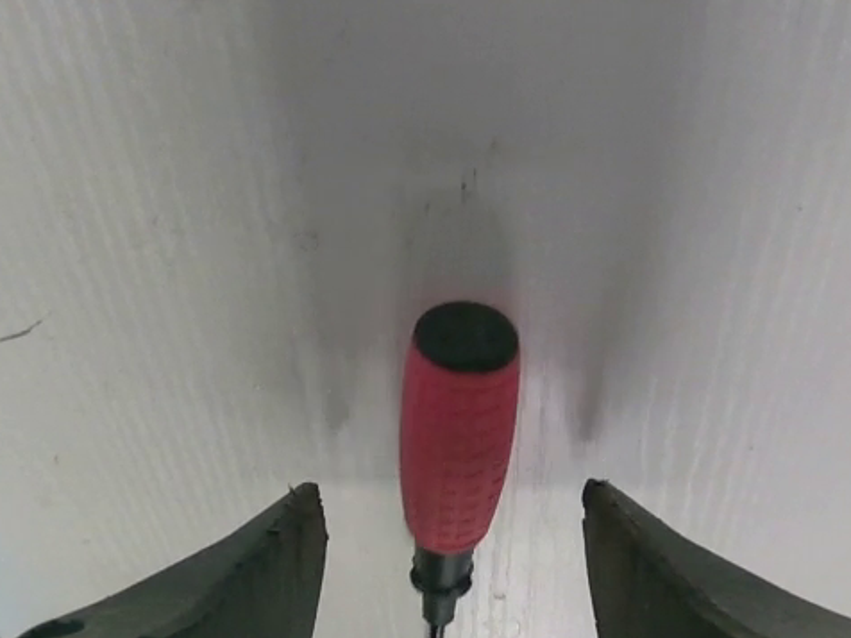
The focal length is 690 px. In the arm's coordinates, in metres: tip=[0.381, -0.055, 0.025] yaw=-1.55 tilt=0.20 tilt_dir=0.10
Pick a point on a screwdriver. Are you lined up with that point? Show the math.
Screwdriver: pixel (460, 442)
Where the gripper would land: (454, 481)
Gap right in the picture ≈ 0.001 m
Gap up in the picture ≈ 0.020 m
Picture right, in the arm's axes = (cos(yaw), sin(yaw)) = (cos(-1.55), sin(-1.55)) = (0.021, -1.000)
Picture up, in the arm's axes = (-sin(yaw), cos(yaw)) = (1.000, 0.021)
Move = gap right · picture right + gap up · picture up = 0.001 · (0.021, -1.000) + 0.020 · (1.000, 0.021) = (0.020, -0.001) m
Target = tip + move = (0.381, -0.055) + (0.020, -0.001) = (0.401, -0.056) m
Length of the move = √(0.020² + (-0.001)²) = 0.02002 m
Lined up (within 0.02 m)? 0.02002 ≥ 0.02, so no
